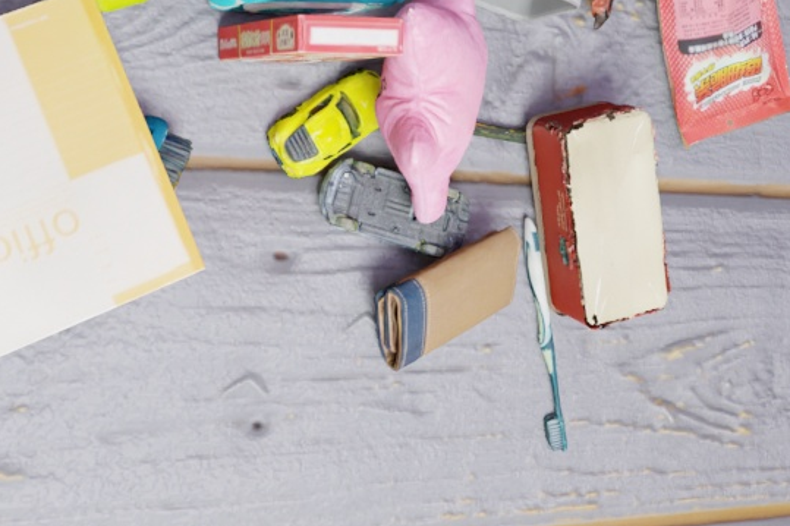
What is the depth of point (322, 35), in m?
0.906
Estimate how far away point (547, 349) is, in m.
1.069
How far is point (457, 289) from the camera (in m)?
0.994
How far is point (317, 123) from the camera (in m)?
0.975
